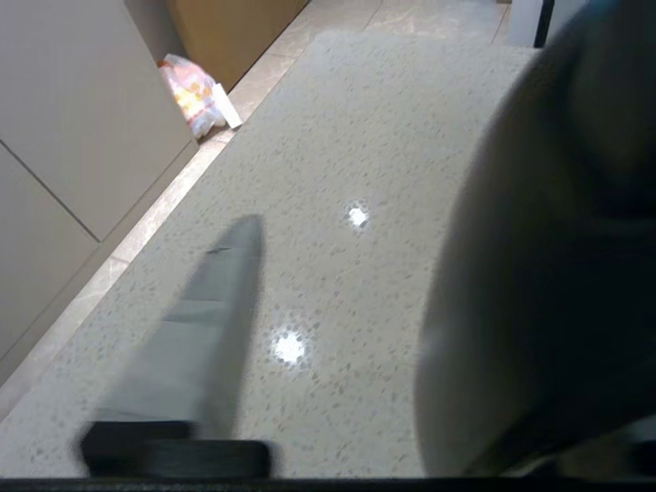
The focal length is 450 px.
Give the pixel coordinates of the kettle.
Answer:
(617, 240)

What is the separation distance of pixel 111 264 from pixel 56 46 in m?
0.640

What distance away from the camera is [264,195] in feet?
1.127

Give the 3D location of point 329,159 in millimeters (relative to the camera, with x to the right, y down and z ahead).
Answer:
(1, -69, 355)

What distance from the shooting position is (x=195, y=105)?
1.680 meters

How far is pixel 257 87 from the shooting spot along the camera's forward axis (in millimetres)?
1985

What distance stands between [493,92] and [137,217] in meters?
1.394

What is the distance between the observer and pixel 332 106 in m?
0.396

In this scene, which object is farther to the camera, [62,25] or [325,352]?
[62,25]

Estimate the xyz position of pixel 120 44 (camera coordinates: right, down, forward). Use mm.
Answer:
(-616, -599, 1329)

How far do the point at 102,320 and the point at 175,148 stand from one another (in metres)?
1.425

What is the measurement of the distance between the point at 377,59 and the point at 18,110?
107.9 cm

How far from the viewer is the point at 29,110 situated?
3.741 feet

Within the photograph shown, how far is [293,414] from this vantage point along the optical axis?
0.238 metres

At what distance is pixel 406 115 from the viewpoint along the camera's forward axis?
372mm

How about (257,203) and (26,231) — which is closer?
(257,203)

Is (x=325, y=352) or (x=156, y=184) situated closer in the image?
(x=325, y=352)

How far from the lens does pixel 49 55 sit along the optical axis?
45.42 inches
